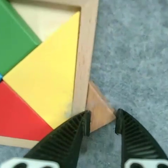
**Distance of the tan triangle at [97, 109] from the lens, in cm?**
12.1 cm

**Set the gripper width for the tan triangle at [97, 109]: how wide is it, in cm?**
1.7 cm

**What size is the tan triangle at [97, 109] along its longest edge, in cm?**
3.3 cm

